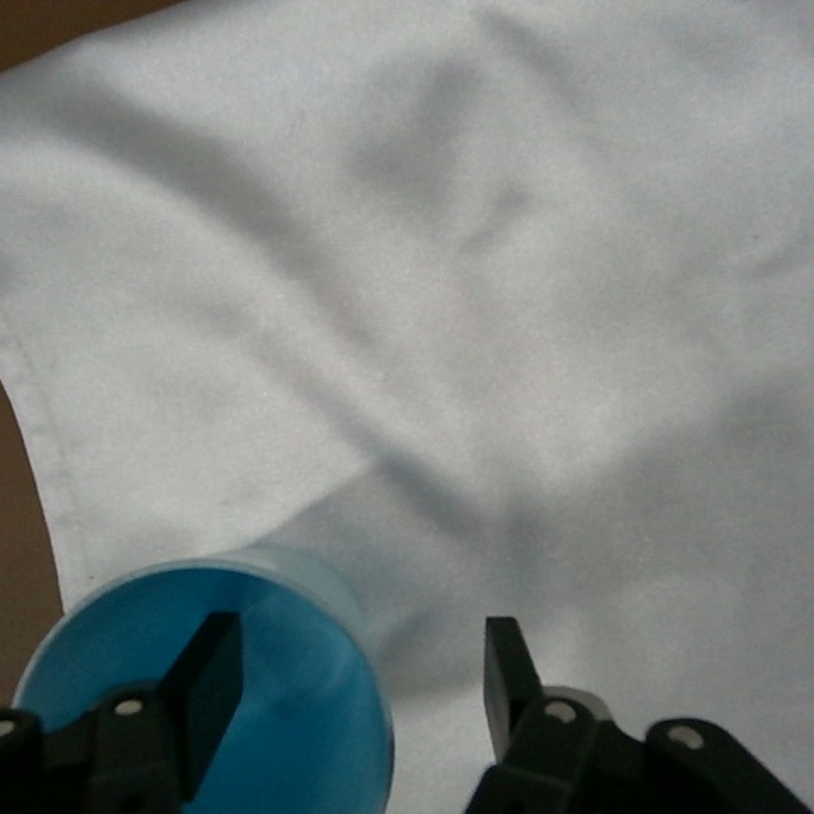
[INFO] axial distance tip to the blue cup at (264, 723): 3 centimetres.
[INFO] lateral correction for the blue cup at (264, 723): Left.
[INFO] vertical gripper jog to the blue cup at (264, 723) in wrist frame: Down 4 centimetres.
